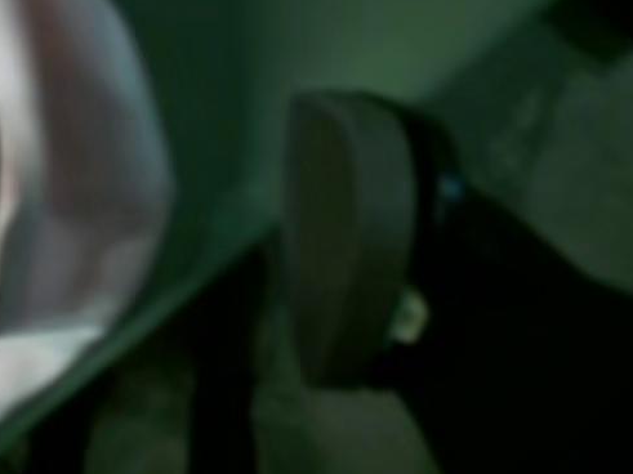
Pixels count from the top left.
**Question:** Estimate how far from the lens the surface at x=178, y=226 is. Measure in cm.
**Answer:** 16.2

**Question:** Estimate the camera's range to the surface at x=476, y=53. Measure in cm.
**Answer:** 14.8

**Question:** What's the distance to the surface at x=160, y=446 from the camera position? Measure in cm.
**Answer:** 132.6

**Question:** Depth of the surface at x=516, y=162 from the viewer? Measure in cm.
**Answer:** 112.3

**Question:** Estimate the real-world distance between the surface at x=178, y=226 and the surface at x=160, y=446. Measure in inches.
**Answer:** 49.6

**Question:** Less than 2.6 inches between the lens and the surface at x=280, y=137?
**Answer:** Nope

